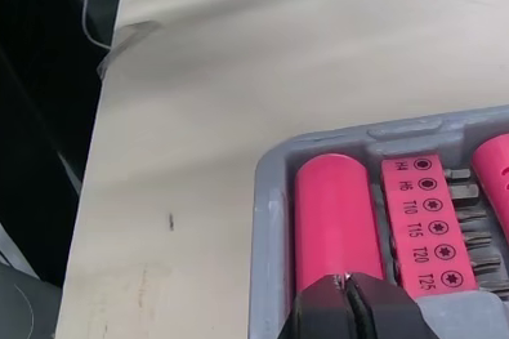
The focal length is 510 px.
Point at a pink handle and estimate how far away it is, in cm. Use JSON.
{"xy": [336, 236], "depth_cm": 11.9}
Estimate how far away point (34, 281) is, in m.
0.289
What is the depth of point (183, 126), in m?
0.184
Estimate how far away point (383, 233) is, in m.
0.133
